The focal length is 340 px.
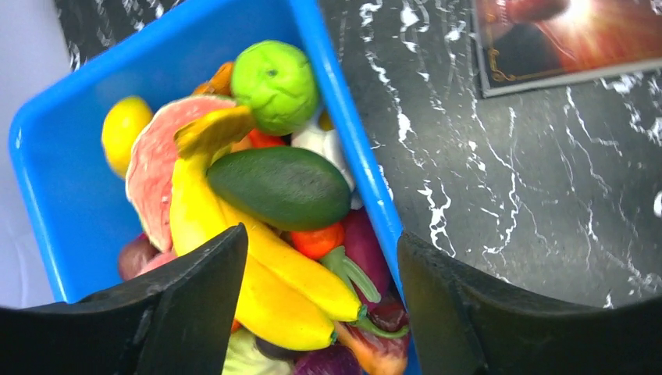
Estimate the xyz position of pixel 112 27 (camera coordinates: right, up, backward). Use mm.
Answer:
(-273, 209, -428)

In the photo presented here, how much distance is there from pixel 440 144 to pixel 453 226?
82 millimetres

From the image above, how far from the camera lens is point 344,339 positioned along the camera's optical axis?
31.9cm

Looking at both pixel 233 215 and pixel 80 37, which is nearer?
pixel 233 215

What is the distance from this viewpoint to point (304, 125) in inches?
10.66

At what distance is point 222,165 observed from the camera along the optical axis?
0.749 feet

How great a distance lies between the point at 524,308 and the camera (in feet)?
0.197

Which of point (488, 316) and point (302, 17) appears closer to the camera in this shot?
point (488, 316)

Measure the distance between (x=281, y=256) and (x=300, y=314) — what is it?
0.050 meters

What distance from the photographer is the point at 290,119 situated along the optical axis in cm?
24.9

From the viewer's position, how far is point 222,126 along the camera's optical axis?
213 mm

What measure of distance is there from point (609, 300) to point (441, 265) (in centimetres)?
30.7

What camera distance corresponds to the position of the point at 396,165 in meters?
0.341

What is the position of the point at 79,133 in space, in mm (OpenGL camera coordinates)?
(-239, 55, -325)

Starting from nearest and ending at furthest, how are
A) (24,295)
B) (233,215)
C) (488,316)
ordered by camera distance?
1. (488,316)
2. (233,215)
3. (24,295)

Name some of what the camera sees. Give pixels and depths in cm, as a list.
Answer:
- blue bin (54, 195): 30.9 cm
- light green fruit (275, 84): 22.7 cm
- yellow banana (265, 273): 23.3 cm
- toy food (265, 211): 22.0 cm
- dark green avocado (282, 187): 21.5 cm

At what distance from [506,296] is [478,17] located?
12.50 inches

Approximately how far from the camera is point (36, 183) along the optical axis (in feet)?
0.988
